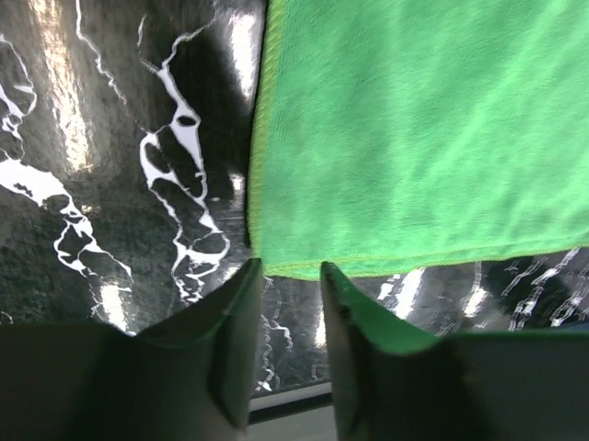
the green towel at (414, 138) further from lens than the spot at (469, 258)
no

Please verify whether the lens is less than 90 millimetres from the spot at (228, 59).
no

please estimate depth for the spot at (164, 25)
Report lengths in mm. A rough figure will do.
121 millimetres

How much distance separates the camera from the spot at (430, 379) (mm)? A rough figure will do.
36 millimetres

Estimate depth: the spot at (295, 100). Report lengths in mm. A rough figure will do.
145 millimetres

Tell me how far into the scene the spot at (283, 344) sits, measured from the camera. Report lengths in mm. A rough figure will do.
238 millimetres

Estimate how far from the lens the spot at (525, 185) is. Report lengths in mm. A rough figure will do.
215 millimetres

The green towel at (414, 138) is how far from the spot at (228, 59) (mm)? A rough figure will do.
92 millimetres

